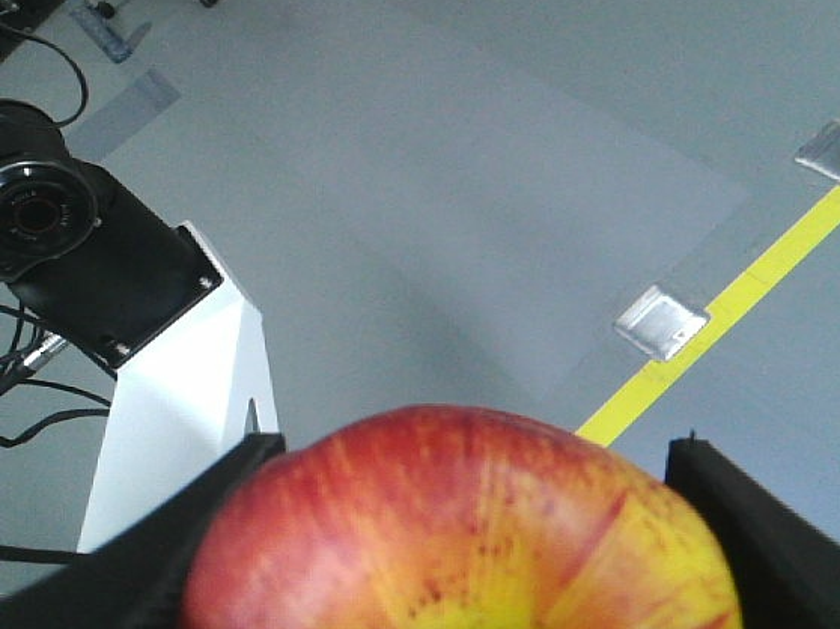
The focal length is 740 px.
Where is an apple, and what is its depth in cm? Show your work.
Pixel: (443, 546)
Endpoints: (200, 546), (718, 546)
Span in the image = 718 - 200 = 518 px
Physical span ≈ 6.3 cm
Depth = focal length × physical span / span in the image = 740 × 6.3 / 518 = 9.0 cm
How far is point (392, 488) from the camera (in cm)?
8.8
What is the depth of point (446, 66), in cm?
183.8
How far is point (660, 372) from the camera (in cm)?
118.7
